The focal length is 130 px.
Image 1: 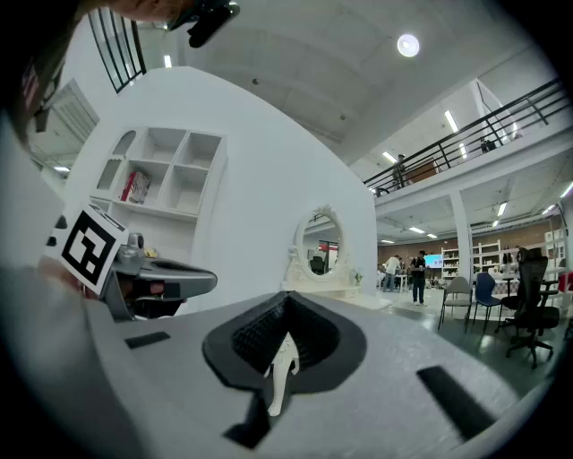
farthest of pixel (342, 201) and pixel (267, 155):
Pixel (342, 201)
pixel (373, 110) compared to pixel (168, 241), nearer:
Pixel (168, 241)
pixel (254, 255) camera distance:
103 centimeters
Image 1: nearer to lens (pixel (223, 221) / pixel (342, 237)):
Pixel (223, 221)
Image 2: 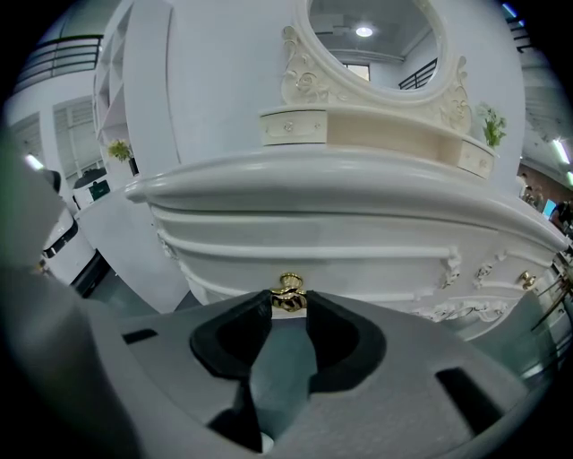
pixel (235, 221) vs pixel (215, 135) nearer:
Pixel (235, 221)
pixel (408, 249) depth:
10 centimeters
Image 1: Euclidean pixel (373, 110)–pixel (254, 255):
569 centimeters
